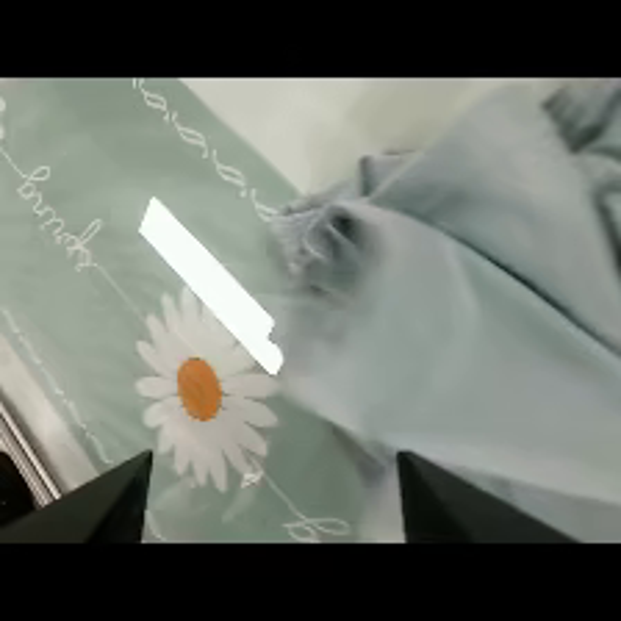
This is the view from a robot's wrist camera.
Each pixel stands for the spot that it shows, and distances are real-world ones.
The segment joining point (x=131, y=328) and point (x=159, y=112) has a length of 14.4 cm.
The distance between the lens and point (x=48, y=189) is 47.0 cm.
Point (x=206, y=106) is at a depth of 34.7 cm.
The camera is separated from point (x=92, y=153) by 42.4 cm.
A straight line from point (x=206, y=106) to point (x=56, y=239) would be 18.7 cm long.
